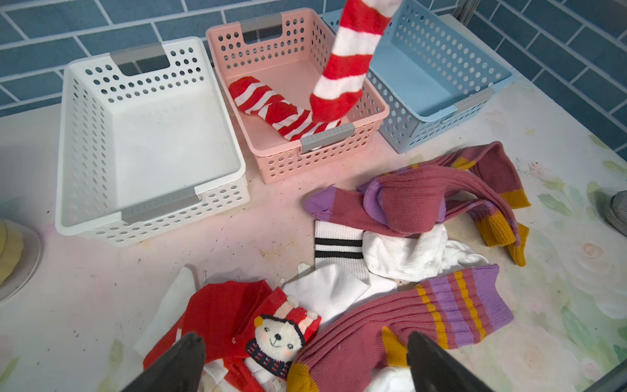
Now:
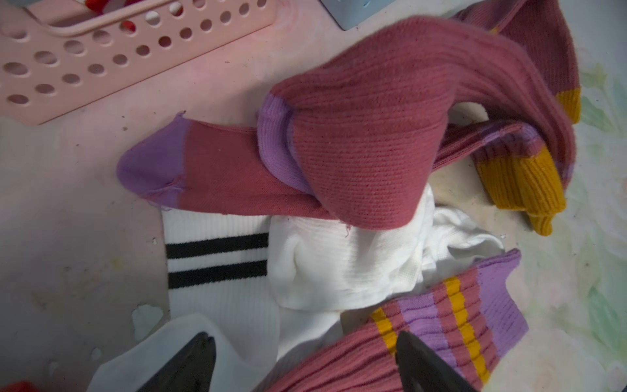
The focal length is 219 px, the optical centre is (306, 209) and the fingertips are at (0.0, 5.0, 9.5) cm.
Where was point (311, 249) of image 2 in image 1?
[384, 248]
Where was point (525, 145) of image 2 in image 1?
[488, 210]
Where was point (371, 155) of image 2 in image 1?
[415, 203]
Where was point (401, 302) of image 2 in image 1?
[430, 280]
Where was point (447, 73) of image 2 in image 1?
[440, 180]
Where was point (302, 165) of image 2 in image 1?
[385, 207]
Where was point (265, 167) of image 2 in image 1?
[364, 210]
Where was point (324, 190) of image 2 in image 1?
[394, 217]
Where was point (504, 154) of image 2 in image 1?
[485, 216]
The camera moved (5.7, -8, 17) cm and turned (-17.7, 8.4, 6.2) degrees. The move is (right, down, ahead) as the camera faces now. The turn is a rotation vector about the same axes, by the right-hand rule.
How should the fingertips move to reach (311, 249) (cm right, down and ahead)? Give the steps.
Same point in image 1: (384, 248)
Lens distortion: small
Corrected for the turn = (384, 248) rotated by (17.7, -8.4, -6.2) degrees = (349, 173)
Parallax in y = 173 - 249 = -76 px
Pixels from centre = 173 - 209 = -36 px
Depth = (focal length * move down - pixels from centre * move ahead) / parallax = (219 * (-8) - (-36) * 17) / (-76) = (-1752 - (-612)) / (-76) = -1140 / (-76) = 15.0 cm
Right of the camera = (x - centre x) * depth / focal length = (311 - 306) * 15.0 / 219 = 0.3 cm
Down from the camera = (y - centre y) * depth / focal length = (249 - 209) * 15.0 / 219 = 2.7 cm
Offset = (right, down, depth) - fingertips = (0.3, 2.7, 15.0) - (0.0, 5.0, 9.5) = (0.3, -2.3, 5.5) cm
Is that point where the fingertips would close? no
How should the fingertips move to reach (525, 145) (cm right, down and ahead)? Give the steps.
Same point in image 1: (488, 210)
Lens distortion: small
Corrected for the turn = (488, 210) rotated by (17.7, -8.4, -6.2) degrees = (443, 126)
Parallax in x = 443 - 525 = -82 px
Pixels from centre = 443 - 306 = 137 px
Depth = (focal length * move right - pixels from centre * move ahead) / parallax = (219 * 5.7 - 137 * 17) / (-82) = (1248.3 - 2329) / (-82) = -1080.7 / (-82) = 13.2 cm
Right of the camera ≈ 13.2 cm
Down from the camera ≈ -3.6 cm
Offset = (right, down, depth) - fingertips = (13.2, -3.6, 13.2) - (0.0, 5.0, 9.5) = (13.2, -8.6, 3.7) cm
Is that point where the fingertips would close? no
